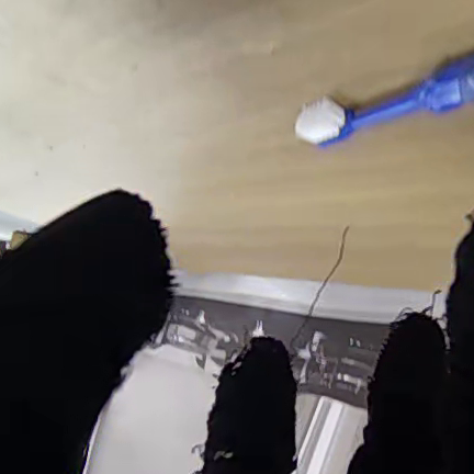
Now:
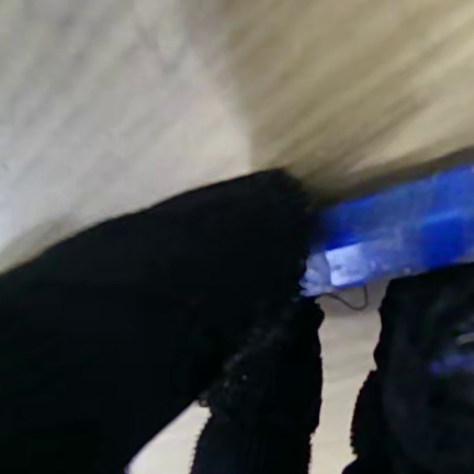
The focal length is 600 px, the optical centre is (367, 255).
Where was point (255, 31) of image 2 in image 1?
out of view
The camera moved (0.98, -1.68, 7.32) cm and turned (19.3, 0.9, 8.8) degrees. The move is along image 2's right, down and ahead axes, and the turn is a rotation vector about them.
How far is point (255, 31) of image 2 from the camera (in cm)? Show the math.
Match in image 1: out of view, so can't triangulate
Estimated depth ~ 7.0 cm
